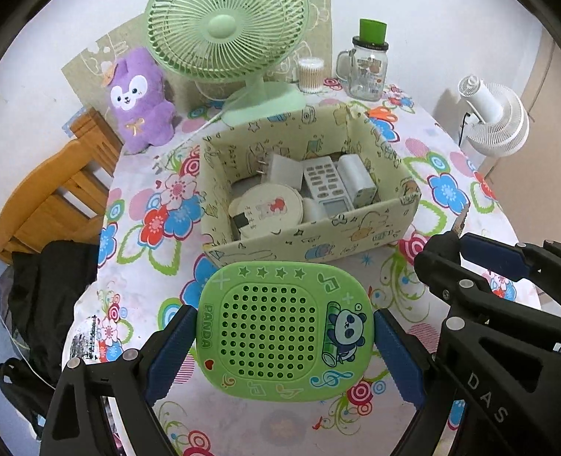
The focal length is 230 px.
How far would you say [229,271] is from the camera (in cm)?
11.4

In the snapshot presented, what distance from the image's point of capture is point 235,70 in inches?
10.19

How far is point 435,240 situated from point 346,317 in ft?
0.24

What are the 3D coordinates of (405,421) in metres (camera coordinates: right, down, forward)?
(0.142, 0.214, 0.154)

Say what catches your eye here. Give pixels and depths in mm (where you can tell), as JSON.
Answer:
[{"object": "purple plush toy", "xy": [139, 102], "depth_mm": 323}, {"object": "green desk fan", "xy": [226, 31]}, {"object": "yellow patterned box", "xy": [311, 242], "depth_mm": 188}, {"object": "green panda speaker", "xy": [286, 331], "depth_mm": 101}, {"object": "glass mug jar", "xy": [366, 68]}, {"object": "round cream disc", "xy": [266, 209], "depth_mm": 241}]

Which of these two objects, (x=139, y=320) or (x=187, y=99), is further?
(x=187, y=99)

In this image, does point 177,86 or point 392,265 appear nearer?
point 392,265

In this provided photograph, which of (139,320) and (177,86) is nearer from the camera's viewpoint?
(139,320)

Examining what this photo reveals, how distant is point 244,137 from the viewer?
25.1cm

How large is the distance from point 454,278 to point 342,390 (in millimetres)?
78

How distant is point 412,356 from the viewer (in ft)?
0.21

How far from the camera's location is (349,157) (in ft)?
0.86

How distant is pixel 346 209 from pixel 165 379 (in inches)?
9.40

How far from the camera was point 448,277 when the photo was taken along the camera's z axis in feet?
0.29

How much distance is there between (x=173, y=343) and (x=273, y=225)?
164 millimetres

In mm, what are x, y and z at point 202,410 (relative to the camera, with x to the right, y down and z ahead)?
(-92, 207, 186)

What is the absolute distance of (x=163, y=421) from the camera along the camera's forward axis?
6.95 inches

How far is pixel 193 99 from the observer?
44.8 cm
